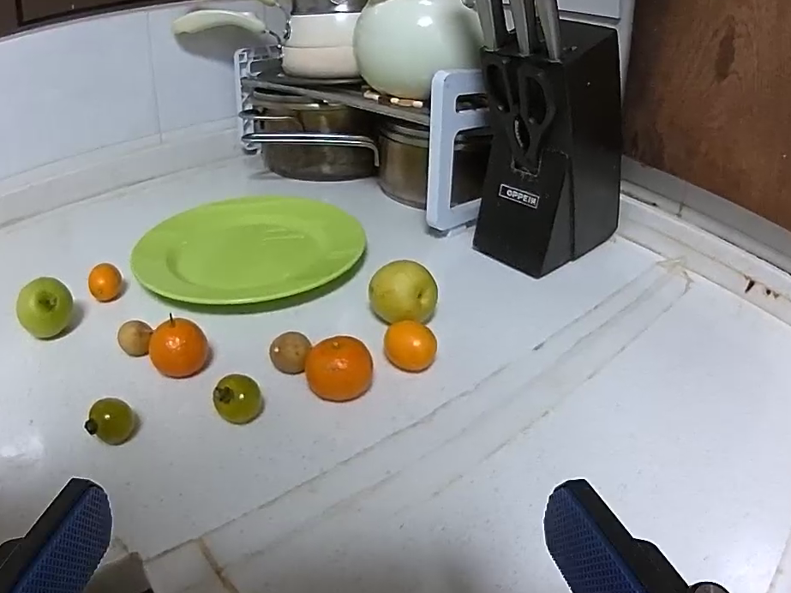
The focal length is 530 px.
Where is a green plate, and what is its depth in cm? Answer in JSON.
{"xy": [260, 248], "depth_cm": 51.1}
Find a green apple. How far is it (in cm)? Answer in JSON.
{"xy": [404, 290], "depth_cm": 37.7}
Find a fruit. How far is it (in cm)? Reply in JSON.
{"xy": [337, 363], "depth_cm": 32.2}
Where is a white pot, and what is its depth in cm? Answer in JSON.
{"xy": [413, 31], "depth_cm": 44.5}
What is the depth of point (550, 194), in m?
0.422
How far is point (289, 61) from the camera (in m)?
0.626
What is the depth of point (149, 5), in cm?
65.8
